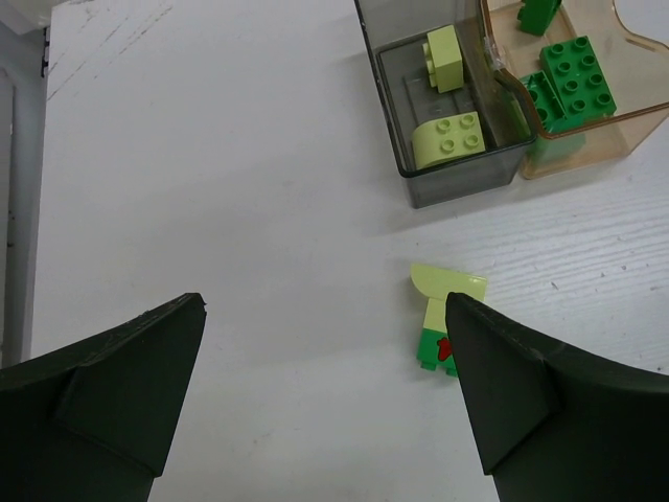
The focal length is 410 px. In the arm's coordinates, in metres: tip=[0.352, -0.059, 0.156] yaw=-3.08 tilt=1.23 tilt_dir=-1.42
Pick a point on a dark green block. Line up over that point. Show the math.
Dark green block: pixel (570, 63)
Spot straight below the gripper: (378, 345)
Error right in the picture ≈ 0.148 m
Error up in the picture ≈ 0.186 m
Picture right, in the arm's axes = (cos(yaw), sin(yaw)) = (cos(-3.08), sin(-3.08)) = (-0.998, -0.062)
Picture up, in the arm's axes = (-sin(yaw), cos(yaw)) = (0.062, -0.998)
Move = error right × picture right + error up × picture up = 0.148 × (-0.998, -0.062) + 0.186 × (0.062, -0.998) = (-0.136, -0.195) m
Goal = tip + move = (0.352, -0.059) + (-0.136, -0.195) = (0.216, -0.254) m
Distance to move = √((-0.136)² + (-0.195)²) = 0.238 m
Lined up already (within 0.02 m)? 0.238 ≥ 0.02, so no
